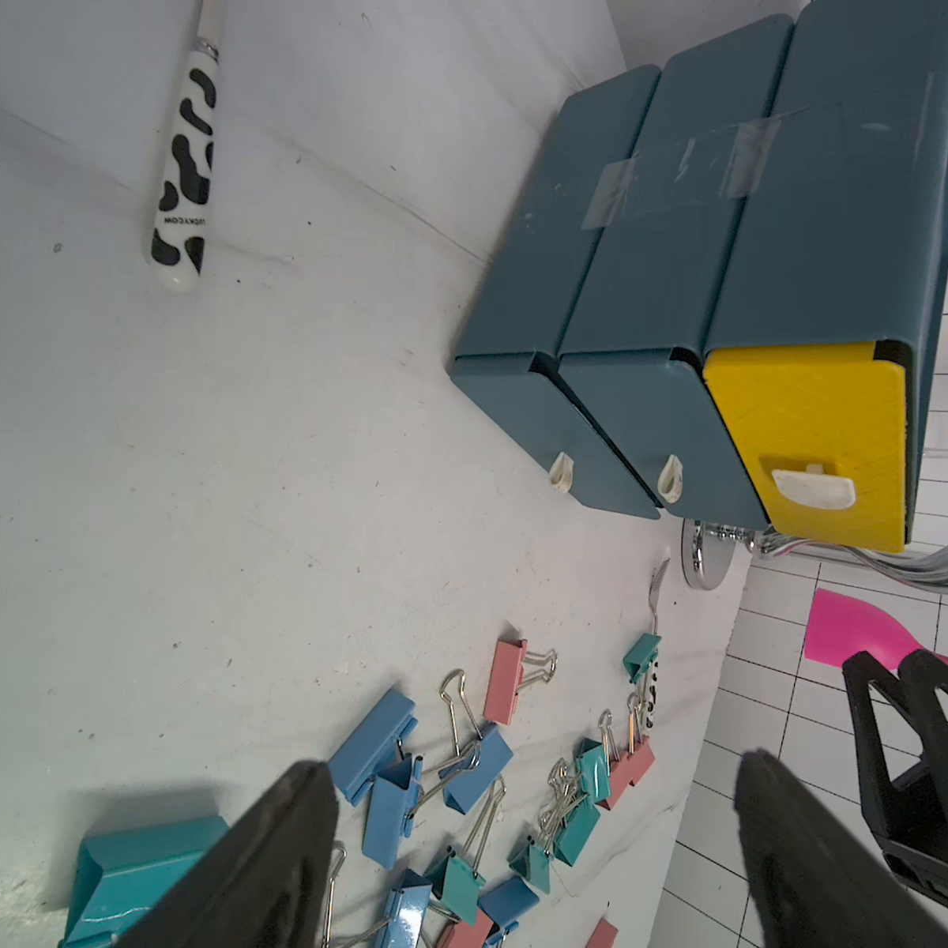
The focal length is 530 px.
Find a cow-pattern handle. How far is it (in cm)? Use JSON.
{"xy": [180, 225], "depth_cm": 19.0}
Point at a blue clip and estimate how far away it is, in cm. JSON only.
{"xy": [396, 784], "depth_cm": 30.4}
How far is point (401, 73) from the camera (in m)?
0.27
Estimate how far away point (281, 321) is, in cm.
23.5
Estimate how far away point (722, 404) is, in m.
0.23
